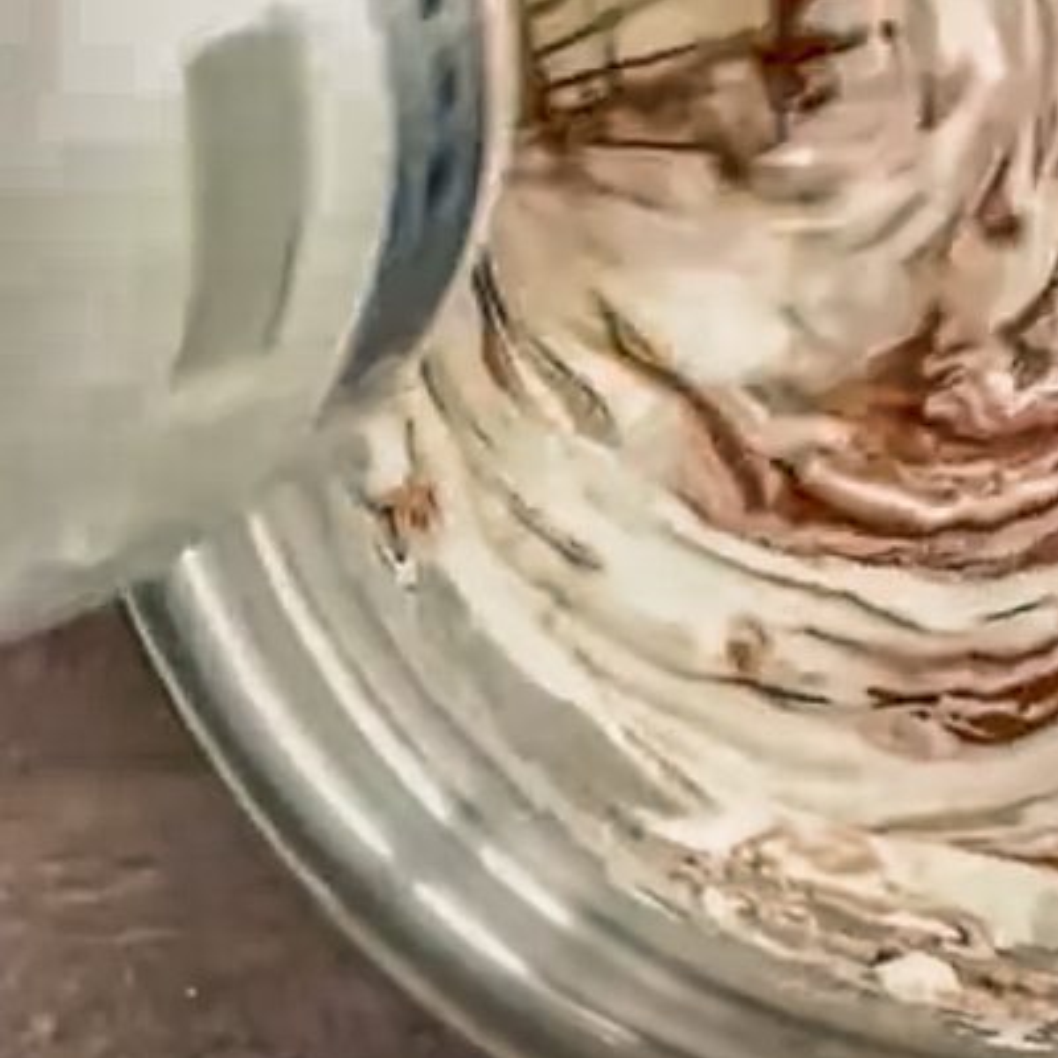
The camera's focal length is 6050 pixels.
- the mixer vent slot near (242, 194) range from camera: 500mm
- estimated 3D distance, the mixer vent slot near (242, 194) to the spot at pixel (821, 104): 157mm
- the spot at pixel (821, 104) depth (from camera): 651mm
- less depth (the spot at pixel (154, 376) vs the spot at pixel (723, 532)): The spot at pixel (154, 376)
